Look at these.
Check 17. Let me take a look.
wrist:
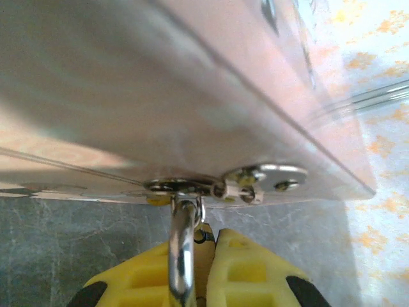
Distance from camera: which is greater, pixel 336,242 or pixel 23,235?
Pixel 336,242, I'd say.
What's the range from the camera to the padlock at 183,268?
Estimated at 59 millimeters.
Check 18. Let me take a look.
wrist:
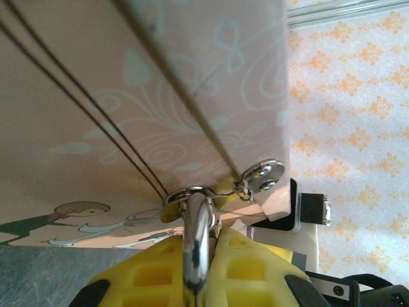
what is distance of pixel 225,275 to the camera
65 millimeters.
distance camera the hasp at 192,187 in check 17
About 71 millimeters from the camera.
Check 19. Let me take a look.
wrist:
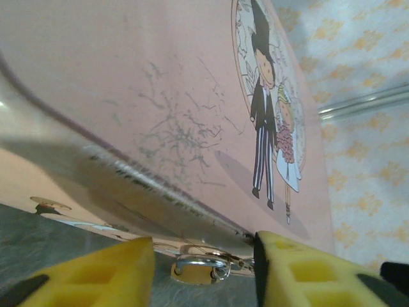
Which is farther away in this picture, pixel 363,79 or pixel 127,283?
Pixel 363,79, by depth.
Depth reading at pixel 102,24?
It's 62 millimeters away.
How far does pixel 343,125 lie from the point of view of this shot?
It's 707 millimeters away.
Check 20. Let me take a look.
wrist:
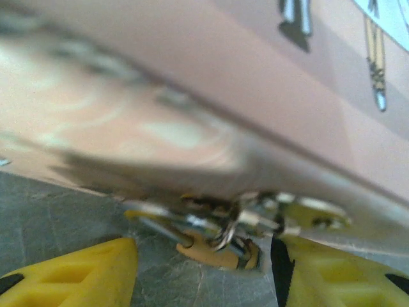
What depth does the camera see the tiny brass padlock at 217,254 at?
Depth: 91 millimeters.
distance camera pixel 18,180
Estimated at 84 millimeters.
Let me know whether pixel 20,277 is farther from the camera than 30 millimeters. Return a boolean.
True
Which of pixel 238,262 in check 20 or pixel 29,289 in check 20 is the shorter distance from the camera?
Pixel 29,289 in check 20, it seems.
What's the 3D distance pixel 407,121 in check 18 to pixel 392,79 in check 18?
Just about 111 millimeters.
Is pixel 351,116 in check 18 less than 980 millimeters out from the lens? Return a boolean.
True
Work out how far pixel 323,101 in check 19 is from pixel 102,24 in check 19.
The distance is about 753 millimeters.
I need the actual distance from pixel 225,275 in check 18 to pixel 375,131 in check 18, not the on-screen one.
Estimated: 696 millimeters.
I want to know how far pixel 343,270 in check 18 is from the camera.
That's 593 millimeters.
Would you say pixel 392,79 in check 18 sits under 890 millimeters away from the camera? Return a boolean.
True
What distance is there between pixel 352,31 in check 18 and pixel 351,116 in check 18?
They're about 225 millimeters apart.
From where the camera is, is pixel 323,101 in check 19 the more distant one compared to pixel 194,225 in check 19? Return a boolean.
True
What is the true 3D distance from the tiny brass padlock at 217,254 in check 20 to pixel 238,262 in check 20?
Just about 9 millimeters.
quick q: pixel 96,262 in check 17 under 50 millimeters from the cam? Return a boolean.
False
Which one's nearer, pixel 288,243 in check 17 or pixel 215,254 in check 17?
Pixel 215,254 in check 17 sits closer.
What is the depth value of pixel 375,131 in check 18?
Estimated at 612 millimeters.
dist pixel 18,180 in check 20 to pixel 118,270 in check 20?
Looks like 46 millimeters.
